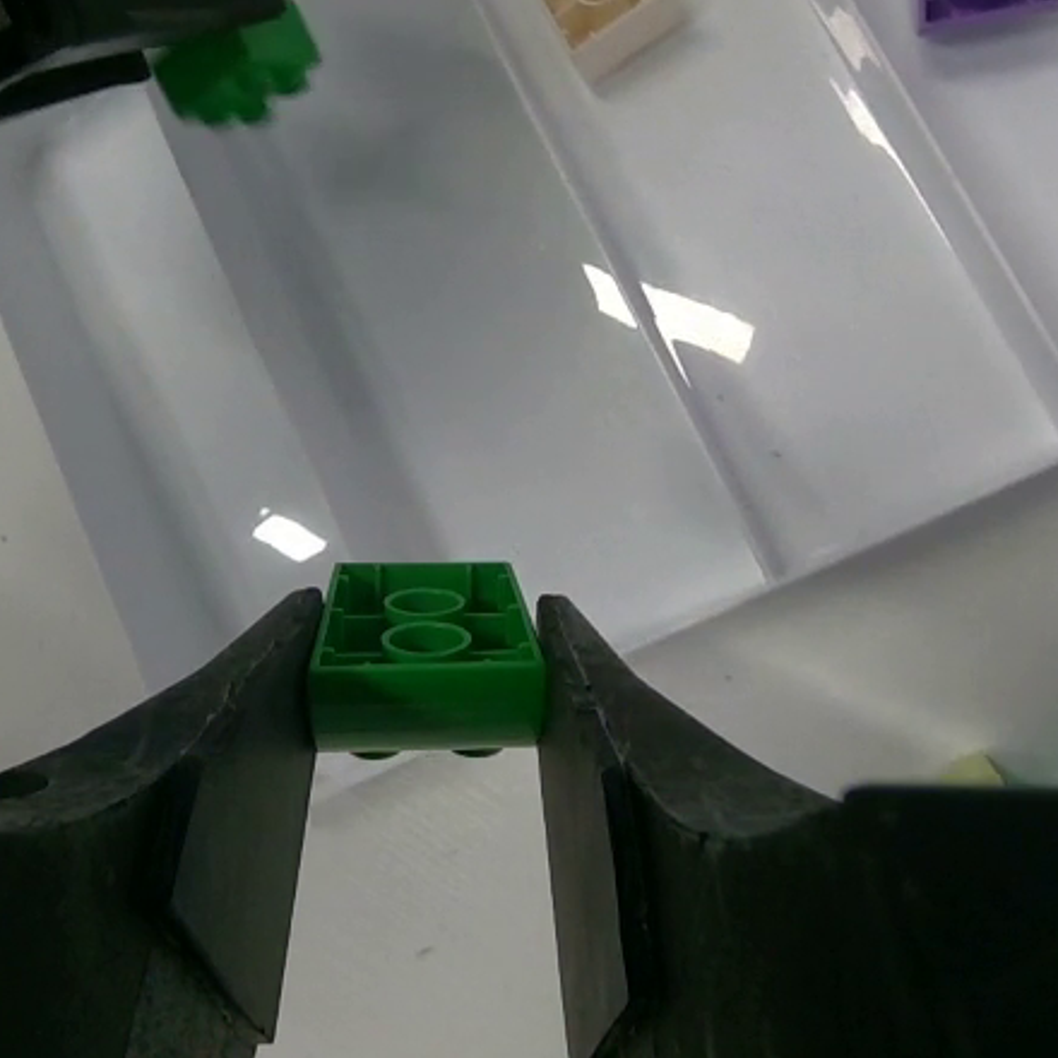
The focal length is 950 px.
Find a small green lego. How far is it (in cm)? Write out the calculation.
Pixel: (217, 78)
Opposite edges: (168, 103), (313, 45)
Size in the image = √((313 − 168)² + (103 − 45)²) = 156 px
Physical size ≈ 4.2 cm
Depth = focal length × physical size / size in the image = 950 × 4.2 / 156 = 25.6 cm
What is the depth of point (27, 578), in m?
0.369
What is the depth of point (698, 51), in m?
0.271
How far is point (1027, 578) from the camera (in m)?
0.246
